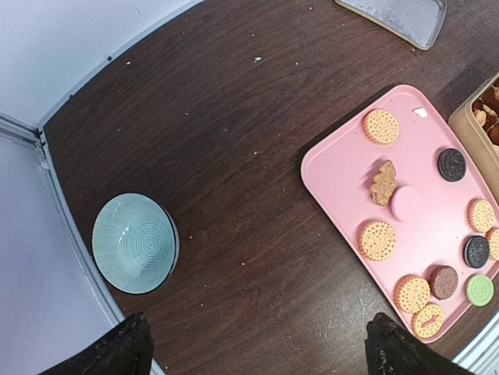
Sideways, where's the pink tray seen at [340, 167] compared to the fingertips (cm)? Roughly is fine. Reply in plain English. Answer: Centering the tool tip on the pink tray seen at [340, 167] calls for a sideways translation of 10 centimeters to the right.
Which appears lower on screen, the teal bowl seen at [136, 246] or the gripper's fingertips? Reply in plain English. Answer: In the photo, the gripper's fingertips appear lower than the teal bowl seen at [136, 246].
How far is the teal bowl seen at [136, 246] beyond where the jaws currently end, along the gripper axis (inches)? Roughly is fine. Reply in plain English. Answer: In the pointing direction, the distance still to close between the jaws and the teal bowl seen at [136, 246] is 7 inches.
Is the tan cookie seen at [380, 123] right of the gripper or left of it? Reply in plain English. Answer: To line up with the tan cookie seen at [380, 123], the gripper must shift right.
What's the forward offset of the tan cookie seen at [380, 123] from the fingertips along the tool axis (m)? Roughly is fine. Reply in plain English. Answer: Measured along the approach axis, the fingertips are short of the tan cookie seen at [380, 123] by 0.25 meters.
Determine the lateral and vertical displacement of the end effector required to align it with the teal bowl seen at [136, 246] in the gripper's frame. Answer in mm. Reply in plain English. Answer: Aligning the claw with the teal bowl seen at [136, 246] in gripper coordinates takes 149 millimeters to the left and 90 millimeters down.
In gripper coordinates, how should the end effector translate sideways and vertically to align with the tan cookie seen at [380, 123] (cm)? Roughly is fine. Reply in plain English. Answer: The in-plane displacement from the gripper axis to the tan cookie seen at [380, 123] amounts to 15 centimeters to the right and 5 centimeters up.
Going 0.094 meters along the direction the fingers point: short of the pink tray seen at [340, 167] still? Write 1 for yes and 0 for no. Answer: 1
